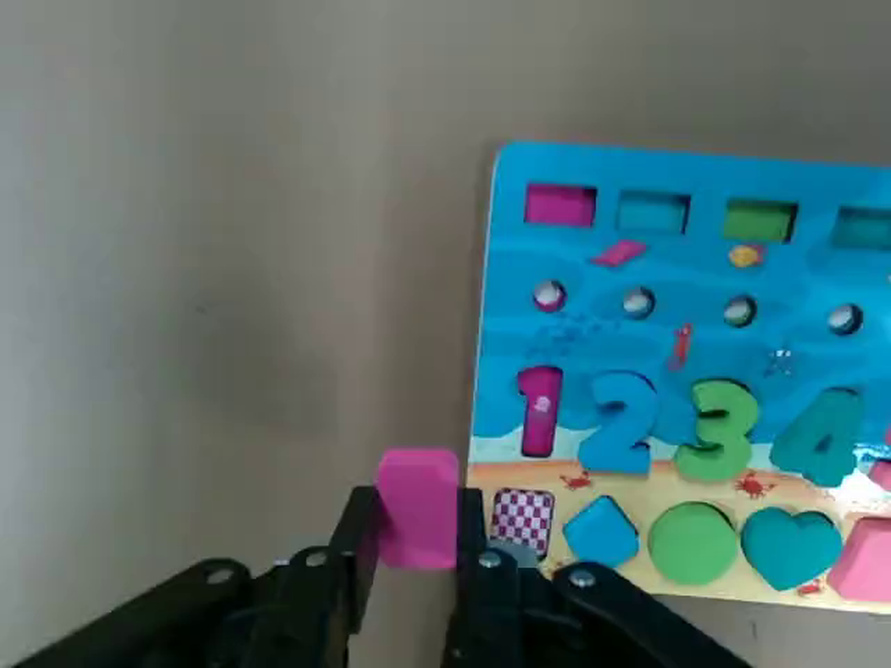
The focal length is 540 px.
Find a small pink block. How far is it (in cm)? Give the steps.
Location: (415, 507)
Opposite edges: (416, 448), (416, 569)
Size in pixels = 569 - 448 = 121 px
Actual size ~ 3.5 cm
Distance from the camera = focal length * actual size / size in pixels = 540 * 3.5 / 121 = 15.6 cm
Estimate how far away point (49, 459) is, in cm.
23.0
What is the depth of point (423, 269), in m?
0.20
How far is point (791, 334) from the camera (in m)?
0.20
